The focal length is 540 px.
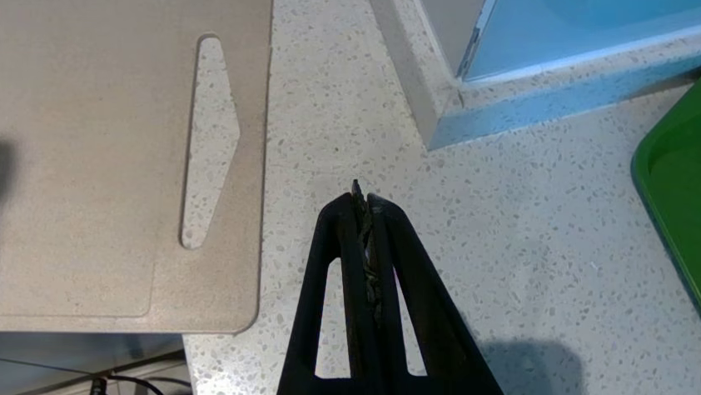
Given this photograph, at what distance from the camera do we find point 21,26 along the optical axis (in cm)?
37.2

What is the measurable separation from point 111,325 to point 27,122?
0.15m

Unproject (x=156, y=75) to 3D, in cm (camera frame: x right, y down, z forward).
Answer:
(-13.4, -8.3, 36.3)

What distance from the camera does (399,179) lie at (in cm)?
34.1

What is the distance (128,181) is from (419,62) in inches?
7.57

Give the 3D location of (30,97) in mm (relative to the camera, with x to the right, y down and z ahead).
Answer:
(-216, -68, 349)

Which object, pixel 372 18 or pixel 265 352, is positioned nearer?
pixel 265 352

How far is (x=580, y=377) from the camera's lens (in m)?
0.29

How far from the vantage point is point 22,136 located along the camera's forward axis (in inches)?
13.28

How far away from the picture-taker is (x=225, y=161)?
34.0cm

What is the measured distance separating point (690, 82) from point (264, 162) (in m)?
0.29

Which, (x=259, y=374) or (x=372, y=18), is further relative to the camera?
(x=372, y=18)

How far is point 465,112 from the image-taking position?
0.32m

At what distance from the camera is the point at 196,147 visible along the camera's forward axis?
343 millimetres

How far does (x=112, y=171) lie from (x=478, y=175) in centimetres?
23.1

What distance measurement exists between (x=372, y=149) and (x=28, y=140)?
0.22 m

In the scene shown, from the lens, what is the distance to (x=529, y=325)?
0.31 m

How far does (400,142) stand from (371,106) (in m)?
0.03

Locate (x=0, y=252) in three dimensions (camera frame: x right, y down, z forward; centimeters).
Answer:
(-21.0, 3.3, 30.4)

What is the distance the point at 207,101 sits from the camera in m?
0.36
